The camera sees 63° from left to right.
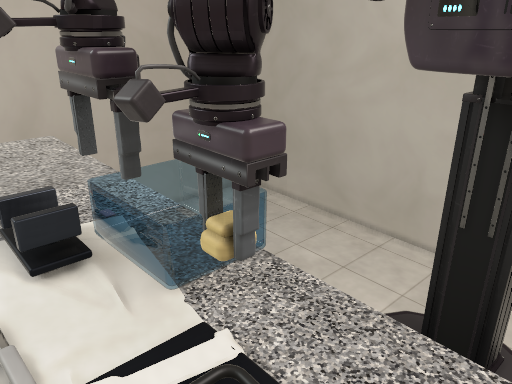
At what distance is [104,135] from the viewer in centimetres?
224.4

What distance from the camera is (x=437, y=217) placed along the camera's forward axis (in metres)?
2.032

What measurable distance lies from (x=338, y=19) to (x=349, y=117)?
0.512 meters

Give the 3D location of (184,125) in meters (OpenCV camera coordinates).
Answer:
(-0.065, -0.061, 0.379)

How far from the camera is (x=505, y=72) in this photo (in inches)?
24.65

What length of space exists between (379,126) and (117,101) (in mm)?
2015

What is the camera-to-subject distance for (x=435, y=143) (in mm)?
1951

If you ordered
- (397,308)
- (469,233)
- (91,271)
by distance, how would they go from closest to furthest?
(91,271)
(469,233)
(397,308)

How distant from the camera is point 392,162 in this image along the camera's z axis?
7.034ft

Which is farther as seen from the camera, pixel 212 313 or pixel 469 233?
pixel 469 233

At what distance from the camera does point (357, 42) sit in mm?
2128

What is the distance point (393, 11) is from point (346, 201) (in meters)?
1.029

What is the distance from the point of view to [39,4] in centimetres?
187.6

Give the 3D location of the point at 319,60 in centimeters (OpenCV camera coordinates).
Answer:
(35.6, -73.8, 233.3)

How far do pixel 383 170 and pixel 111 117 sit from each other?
1.482 metres

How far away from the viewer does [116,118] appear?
0.418m

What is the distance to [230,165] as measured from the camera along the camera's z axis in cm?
34.3

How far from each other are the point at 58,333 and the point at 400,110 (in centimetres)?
192.9

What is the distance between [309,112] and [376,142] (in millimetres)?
479

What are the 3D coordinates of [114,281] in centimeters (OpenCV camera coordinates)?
(-17.8, 11.2, 52.2)

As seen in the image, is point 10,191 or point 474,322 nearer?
point 10,191

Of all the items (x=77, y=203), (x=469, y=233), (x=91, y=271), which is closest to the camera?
(x=91, y=271)

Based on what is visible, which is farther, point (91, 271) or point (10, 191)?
point (10, 191)
